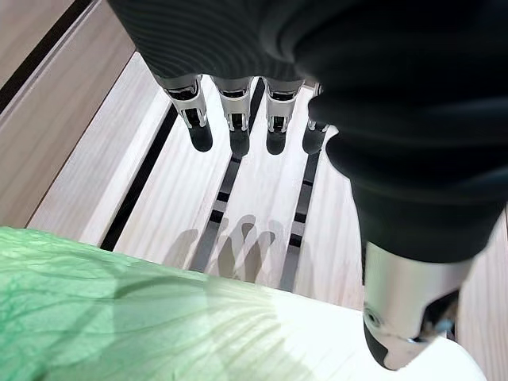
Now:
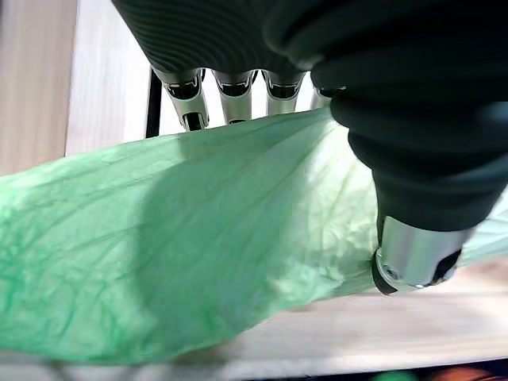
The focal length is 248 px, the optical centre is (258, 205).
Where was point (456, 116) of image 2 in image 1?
on the gripper
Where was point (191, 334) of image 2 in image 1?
out of view
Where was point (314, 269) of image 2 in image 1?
out of view
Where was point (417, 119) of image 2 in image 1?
on the gripper
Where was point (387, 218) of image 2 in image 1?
on the gripper
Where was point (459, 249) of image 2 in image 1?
on the gripper
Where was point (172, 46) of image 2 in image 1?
on the gripper
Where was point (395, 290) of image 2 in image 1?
on the gripper
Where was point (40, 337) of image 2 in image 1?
out of view
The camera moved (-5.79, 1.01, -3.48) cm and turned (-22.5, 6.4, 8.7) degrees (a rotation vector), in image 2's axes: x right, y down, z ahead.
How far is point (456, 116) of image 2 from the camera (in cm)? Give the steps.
Match in image 1: it moves with the camera, so can't triangulate
Estimated depth ≈ 4.5 cm
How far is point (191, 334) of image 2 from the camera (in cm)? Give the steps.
Match in image 1: out of view, so can't triangulate
Estimated depth ≈ 10.9 cm
